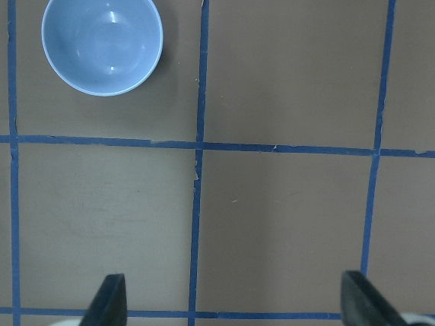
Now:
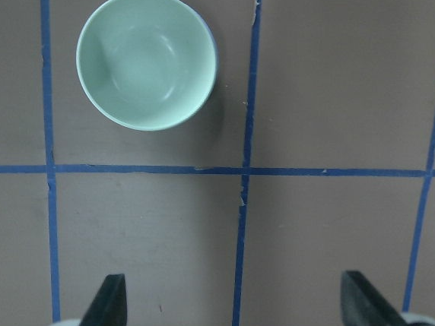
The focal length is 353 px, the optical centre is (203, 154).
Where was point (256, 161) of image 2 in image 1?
[209, 136]
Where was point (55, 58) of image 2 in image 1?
[21, 35]
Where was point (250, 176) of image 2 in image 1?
[204, 151]
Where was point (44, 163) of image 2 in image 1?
[8, 133]
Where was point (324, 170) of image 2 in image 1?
[275, 146]
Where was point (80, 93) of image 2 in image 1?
[43, 67]
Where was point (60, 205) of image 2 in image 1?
[21, 175]
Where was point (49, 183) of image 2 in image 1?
[12, 153]
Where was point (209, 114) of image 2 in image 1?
[164, 90]
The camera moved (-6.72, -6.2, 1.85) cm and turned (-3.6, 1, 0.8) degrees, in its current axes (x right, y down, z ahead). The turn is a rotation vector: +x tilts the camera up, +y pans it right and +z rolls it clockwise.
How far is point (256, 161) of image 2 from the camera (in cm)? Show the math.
In image 1: (209, 136)
Lens distortion: small
Without the rotation = (209, 136) rotated by (3.6, -1, -0.8) degrees = (202, 114)
Shift in x = 202 − 256 = -54 px
Pixels from centre = 202 − 203 = -1 px
Depth = (focal length × move right − pixels from centre × move ahead) / shift = (353 × (-6.72) − (-1) × 1.85) / (-54) = (-2372.16 − (-1.85)) / (-54) = -2370.31 / (-54) = 43.9 cm
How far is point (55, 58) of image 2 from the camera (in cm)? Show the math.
In image 1: (21, 35)
Lens distortion: small
Without the rotation = (21, 35) rotated by (3.6, -1, -0.8) degrees = (7, 11)
Shift in x = 7 − 55 = -48 px
Pixels from centre = 7 − 203 = -196 px
Depth = (focal length × move right − pixels from centre × move ahead) / shift = (353 × (-6.72) − (-196) × 1.85) / (-48) = (-2372.16 − (-362.6)) / (-48) = -2009.56 / (-48) = 41.9 cm
